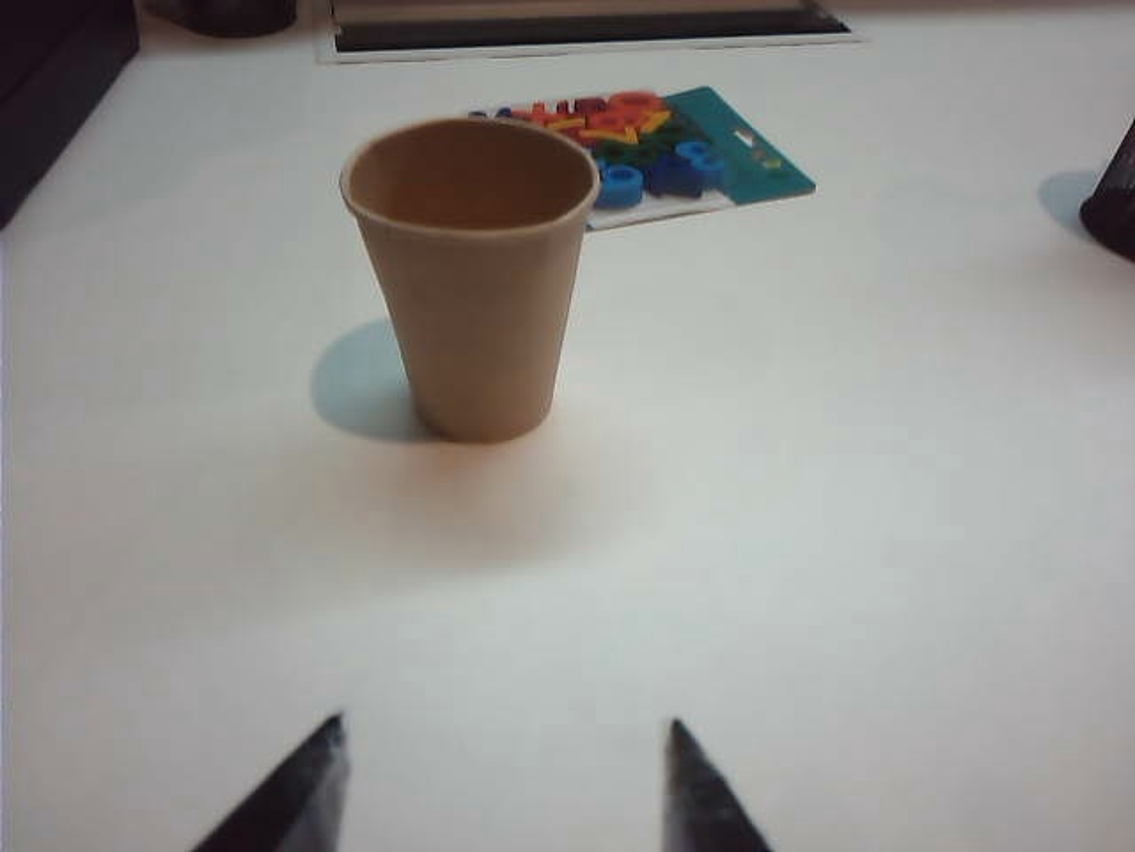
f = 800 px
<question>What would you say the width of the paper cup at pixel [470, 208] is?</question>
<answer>6.3 centimetres</answer>
